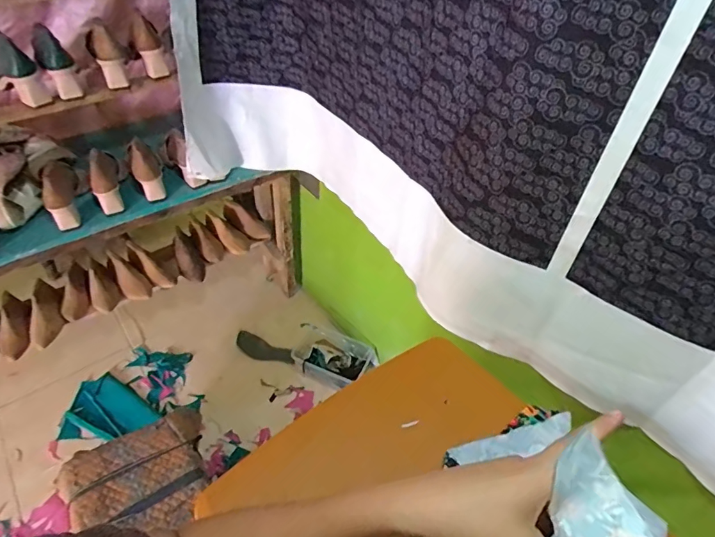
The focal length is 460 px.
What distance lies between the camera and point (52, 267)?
5.243ft

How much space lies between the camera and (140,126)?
4.741ft

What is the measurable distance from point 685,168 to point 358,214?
2.415 feet

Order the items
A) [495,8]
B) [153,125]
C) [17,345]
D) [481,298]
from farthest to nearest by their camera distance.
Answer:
[153,125] > [17,345] > [481,298] > [495,8]

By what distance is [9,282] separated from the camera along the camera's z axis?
1.554 m

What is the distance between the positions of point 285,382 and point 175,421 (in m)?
0.414

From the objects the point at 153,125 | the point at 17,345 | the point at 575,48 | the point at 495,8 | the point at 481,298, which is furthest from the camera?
the point at 153,125

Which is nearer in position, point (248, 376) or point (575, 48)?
point (575, 48)

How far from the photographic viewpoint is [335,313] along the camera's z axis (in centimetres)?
175.6

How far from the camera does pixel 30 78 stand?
93.8 cm

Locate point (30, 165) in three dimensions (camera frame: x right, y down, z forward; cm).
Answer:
(-72.9, -22.9, 102.1)

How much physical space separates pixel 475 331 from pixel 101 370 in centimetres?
122.4

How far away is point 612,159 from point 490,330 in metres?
0.381

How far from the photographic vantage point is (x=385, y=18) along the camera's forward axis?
0.807 metres

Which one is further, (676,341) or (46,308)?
(46,308)

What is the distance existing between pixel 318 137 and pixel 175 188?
1.293 ft

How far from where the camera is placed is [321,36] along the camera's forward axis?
0.997 meters

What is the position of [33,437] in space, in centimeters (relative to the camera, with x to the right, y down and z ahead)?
(-90.6, 47.4, 128.2)

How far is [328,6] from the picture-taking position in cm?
93.5

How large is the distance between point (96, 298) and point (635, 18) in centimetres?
142.2

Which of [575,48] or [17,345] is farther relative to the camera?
[17,345]

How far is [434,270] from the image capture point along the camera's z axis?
902mm

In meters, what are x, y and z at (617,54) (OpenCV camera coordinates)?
(0.295, -0.242, 0.520)
